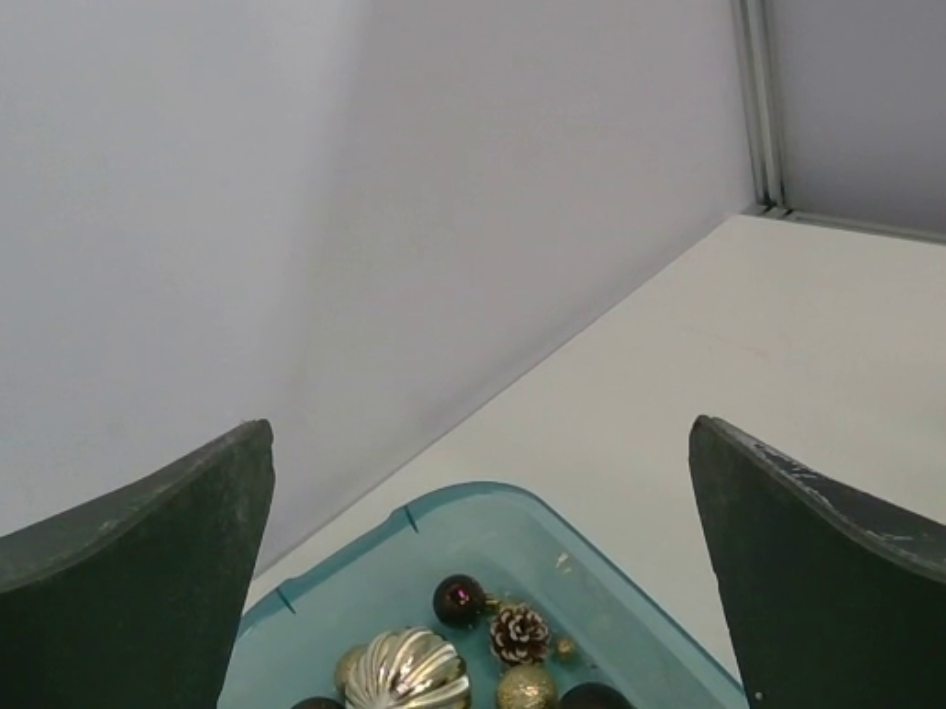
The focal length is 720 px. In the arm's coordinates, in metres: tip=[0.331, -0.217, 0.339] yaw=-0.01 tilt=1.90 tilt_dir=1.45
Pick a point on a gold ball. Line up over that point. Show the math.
Gold ball: at (526, 693)
Spot straight below the gripper: below the picture
Error right in the picture ~ -0.071 m
Error up in the picture ~ 0.138 m
Picture right, in the arm's axes = (cos(yaw), sin(yaw)) = (cos(-0.01), sin(-0.01)) = (1.000, -0.010)
Picture up, in the arm's axes = (-sin(yaw), cos(yaw)) = (0.010, 1.000)
Move = error right * picture right + error up * picture up = -0.071 * (1.000, -0.010) + 0.138 * (0.010, 1.000) = (-0.070, 0.139) m
Goal = tip + move = (0.331, -0.217) + (-0.070, 0.139) = (0.261, -0.078) m
Length of the move = sqrt((-0.070)**2 + 0.139**2) = 0.156 m
Lined up to begin with (within 0.02 m)? 0.156 >= 0.02, so no
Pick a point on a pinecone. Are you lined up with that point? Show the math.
Pinecone: at (522, 634)
Spot straight below the gripper: below the picture
Error right in the picture ~ -0.072 m
Error up in the picture ~ 0.178 m
Picture right, in the arm's axes = (cos(yaw), sin(yaw)) = (cos(-0.01), sin(-0.01)) = (1.000, -0.010)
Picture up, in the arm's axes = (-sin(yaw), cos(yaw)) = (0.010, 1.000)
Move = error right * picture right + error up * picture up = -0.072 * (1.000, -0.010) + 0.178 * (0.010, 1.000) = (-0.070, 0.179) m
Goal = tip + move = (0.331, -0.217) + (-0.070, 0.179) = (0.261, -0.038) m
Length of the move = sqrt((-0.070)**2 + 0.179**2) = 0.192 m
Lined up (within 0.02 m)? 0.192 >= 0.02, so no
